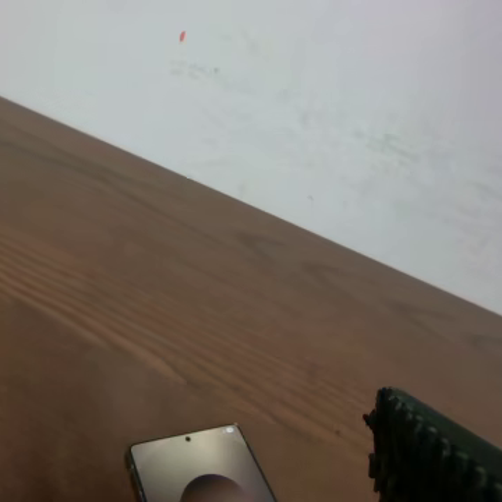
The phone at (x=197, y=466) sits 7.2 in from the gripper's fingertips.
